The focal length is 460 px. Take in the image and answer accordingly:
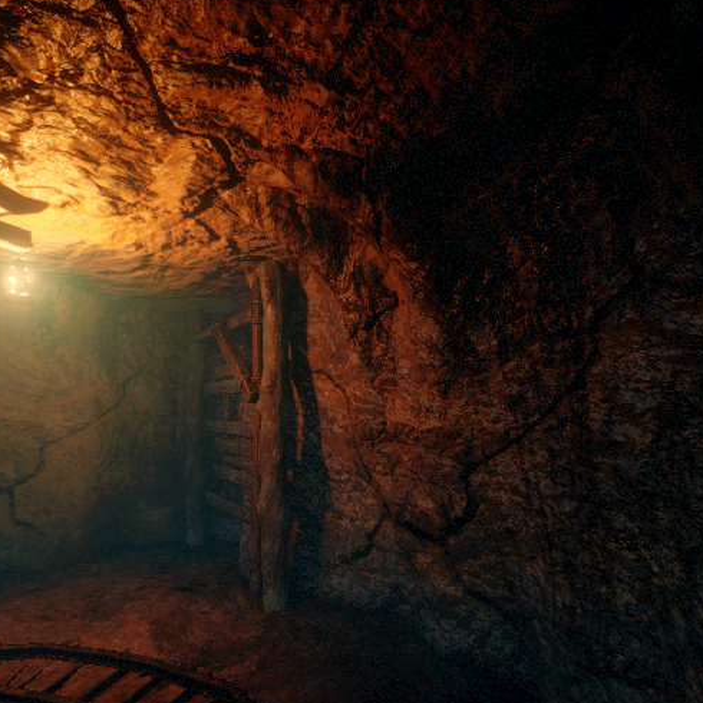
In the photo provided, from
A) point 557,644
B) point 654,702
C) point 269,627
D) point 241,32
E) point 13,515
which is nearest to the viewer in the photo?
point 241,32

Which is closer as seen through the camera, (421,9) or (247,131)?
(421,9)

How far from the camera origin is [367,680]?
13.6 feet

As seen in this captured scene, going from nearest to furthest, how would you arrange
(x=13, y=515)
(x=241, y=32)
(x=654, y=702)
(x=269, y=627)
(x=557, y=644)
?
(x=241, y=32) < (x=654, y=702) < (x=557, y=644) < (x=269, y=627) < (x=13, y=515)

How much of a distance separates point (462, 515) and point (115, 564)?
19.4 ft

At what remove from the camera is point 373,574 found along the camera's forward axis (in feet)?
18.1

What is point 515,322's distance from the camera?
3.90 m

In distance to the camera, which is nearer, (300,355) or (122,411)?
(300,355)

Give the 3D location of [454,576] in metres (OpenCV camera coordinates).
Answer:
(1.02, 2.25, 4.44)

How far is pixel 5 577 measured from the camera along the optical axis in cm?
656

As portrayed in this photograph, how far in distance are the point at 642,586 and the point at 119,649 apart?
15.8ft

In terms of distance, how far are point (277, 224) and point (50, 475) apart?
6140 mm

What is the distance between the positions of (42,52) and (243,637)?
18.0 ft

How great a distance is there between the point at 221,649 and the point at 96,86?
5.21 m

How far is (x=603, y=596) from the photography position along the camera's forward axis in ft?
10.8

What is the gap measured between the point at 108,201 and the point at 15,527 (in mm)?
5893

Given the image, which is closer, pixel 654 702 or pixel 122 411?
pixel 654 702

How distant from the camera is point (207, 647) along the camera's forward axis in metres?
4.74

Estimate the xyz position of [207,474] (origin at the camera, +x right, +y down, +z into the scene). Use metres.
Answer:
(-2.95, 2.53, 9.04)

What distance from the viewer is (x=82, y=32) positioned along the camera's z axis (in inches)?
91.8

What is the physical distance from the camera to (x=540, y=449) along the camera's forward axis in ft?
12.3

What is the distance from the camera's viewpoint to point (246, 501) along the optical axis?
7135mm

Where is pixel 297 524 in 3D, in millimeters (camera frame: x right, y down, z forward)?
(-789, 2530, 6441)
